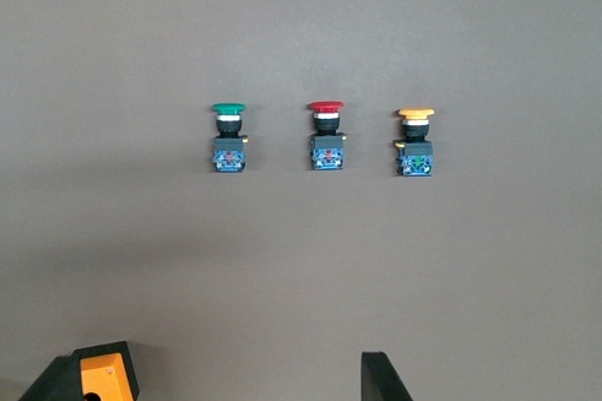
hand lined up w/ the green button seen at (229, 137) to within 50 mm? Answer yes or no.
no

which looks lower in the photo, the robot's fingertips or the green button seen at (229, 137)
the robot's fingertips

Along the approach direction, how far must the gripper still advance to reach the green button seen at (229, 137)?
391 mm

